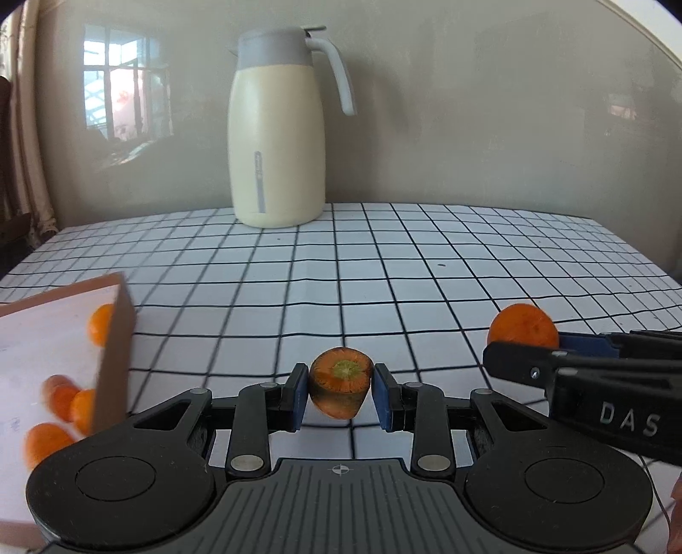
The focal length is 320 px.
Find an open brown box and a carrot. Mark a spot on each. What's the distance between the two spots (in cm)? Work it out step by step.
Open brown box: pixel (113, 353), depth ≈ 16.3 cm
Carrot: pixel (339, 387), depth ≈ 13.3 cm
Difference in the image plane ≈ 14.5 cm
Depth difference = 16.3 − 13.3 = 3.0 cm
Total distance = √(difference in the image plane² + depth difference²) = √(14.5² + 3.0²) = 14.8 cm
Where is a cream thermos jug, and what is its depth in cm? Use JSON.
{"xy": [276, 141], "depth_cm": 34.6}
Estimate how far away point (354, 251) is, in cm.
35.3
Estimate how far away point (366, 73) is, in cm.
41.5
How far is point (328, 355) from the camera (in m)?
0.14
